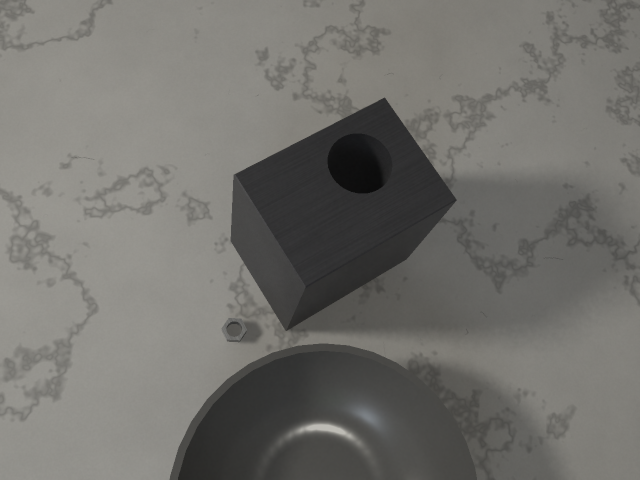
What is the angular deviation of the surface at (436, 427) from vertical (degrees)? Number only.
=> 27
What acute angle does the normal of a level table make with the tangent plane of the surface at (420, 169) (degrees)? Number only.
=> 90
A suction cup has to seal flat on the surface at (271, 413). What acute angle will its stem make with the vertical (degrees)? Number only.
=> 37
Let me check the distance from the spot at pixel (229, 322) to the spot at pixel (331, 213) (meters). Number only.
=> 0.08
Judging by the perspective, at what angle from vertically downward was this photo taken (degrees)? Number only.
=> 20
